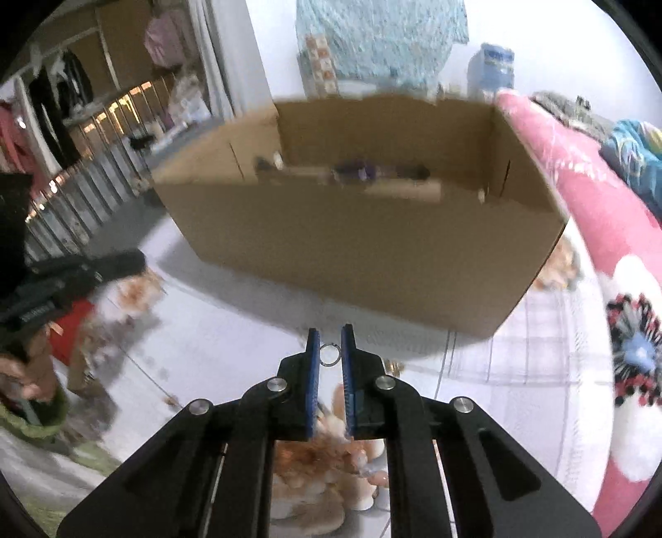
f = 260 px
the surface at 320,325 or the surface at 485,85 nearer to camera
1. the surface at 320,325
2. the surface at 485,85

1

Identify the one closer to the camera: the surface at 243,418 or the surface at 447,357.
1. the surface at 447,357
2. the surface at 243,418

2

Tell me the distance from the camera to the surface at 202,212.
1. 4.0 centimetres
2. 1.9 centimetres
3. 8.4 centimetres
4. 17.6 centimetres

4

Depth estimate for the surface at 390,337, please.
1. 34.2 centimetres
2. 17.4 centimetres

2

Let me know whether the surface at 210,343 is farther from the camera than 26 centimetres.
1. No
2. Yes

1

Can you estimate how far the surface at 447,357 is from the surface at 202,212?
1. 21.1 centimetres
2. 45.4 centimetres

1

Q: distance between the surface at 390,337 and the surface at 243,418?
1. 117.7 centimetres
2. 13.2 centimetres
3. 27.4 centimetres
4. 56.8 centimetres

2

